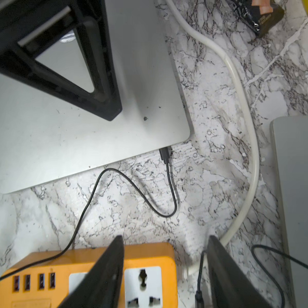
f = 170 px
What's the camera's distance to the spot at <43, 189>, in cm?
Estimated at 19.9 cm.

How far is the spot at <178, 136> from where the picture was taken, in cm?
Somewhere near 18.7 cm.

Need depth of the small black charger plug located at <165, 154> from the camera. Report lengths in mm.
The camera is 189 mm from the small black charger plug located at <165, 154>.

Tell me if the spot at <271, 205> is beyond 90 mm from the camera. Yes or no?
yes

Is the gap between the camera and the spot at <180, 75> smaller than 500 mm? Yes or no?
yes

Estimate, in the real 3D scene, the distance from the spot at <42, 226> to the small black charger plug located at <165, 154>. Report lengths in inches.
Close to 5.9 in.

